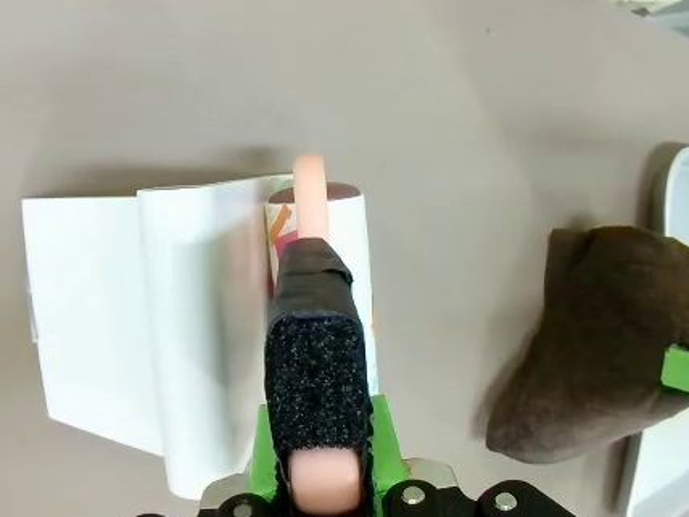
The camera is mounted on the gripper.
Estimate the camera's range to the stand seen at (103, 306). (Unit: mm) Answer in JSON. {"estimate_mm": 209}
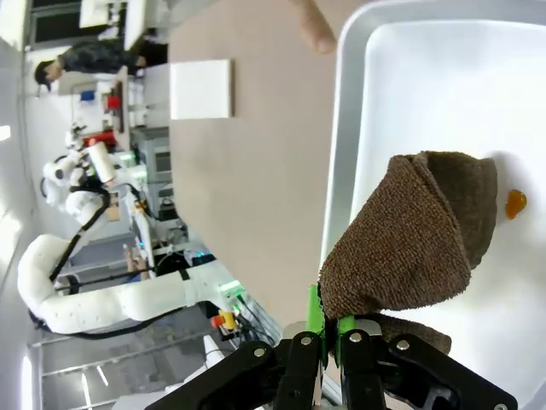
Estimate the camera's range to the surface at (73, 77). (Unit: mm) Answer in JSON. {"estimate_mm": 4511}
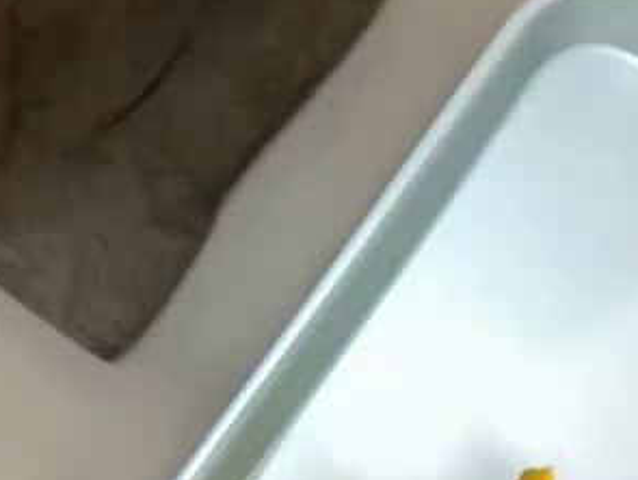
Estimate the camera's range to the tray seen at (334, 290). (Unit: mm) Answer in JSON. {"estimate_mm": 224}
